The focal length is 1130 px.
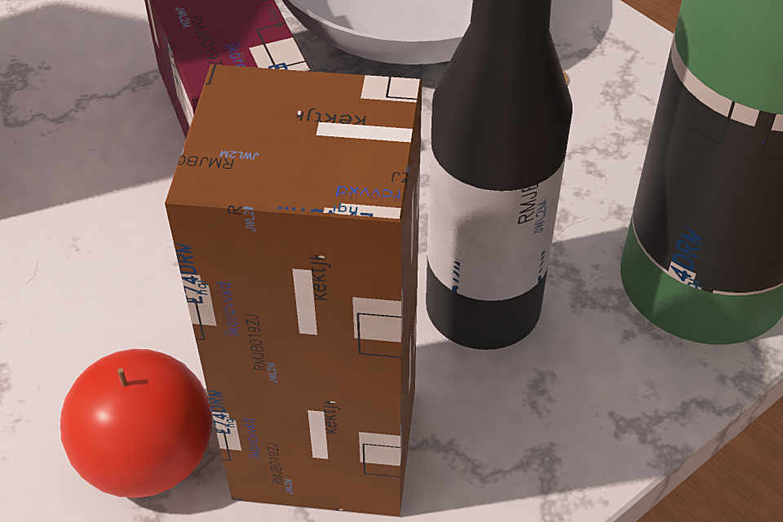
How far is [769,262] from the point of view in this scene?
525 mm

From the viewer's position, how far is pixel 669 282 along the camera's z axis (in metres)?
0.553

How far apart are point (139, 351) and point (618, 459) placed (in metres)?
0.226

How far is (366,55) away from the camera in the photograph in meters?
0.674

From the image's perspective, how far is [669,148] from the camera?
0.507 meters

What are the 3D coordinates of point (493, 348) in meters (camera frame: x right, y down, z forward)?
(0.051, 0.044, 0.570)

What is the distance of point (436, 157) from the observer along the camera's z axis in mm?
494

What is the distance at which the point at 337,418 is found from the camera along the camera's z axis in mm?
453

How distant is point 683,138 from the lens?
0.493 meters

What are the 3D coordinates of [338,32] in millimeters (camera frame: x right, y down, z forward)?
(-31, -133, 661)

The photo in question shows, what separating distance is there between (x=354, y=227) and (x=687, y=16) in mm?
190

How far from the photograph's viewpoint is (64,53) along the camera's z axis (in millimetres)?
722

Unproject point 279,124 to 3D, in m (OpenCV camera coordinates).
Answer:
(-0.038, -0.047, 0.389)

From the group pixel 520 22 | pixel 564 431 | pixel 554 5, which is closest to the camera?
pixel 520 22

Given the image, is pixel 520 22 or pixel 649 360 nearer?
pixel 520 22

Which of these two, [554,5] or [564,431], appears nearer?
[564,431]

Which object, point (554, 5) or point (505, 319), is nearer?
point (505, 319)

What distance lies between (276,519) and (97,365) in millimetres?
105

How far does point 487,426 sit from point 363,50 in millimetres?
247

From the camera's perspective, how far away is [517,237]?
19.99 inches

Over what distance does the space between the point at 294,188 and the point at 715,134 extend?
202mm

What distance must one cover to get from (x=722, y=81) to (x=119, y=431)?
28.7 cm

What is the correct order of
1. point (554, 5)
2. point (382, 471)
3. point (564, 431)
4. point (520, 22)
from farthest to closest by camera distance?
point (554, 5) → point (564, 431) → point (382, 471) → point (520, 22)
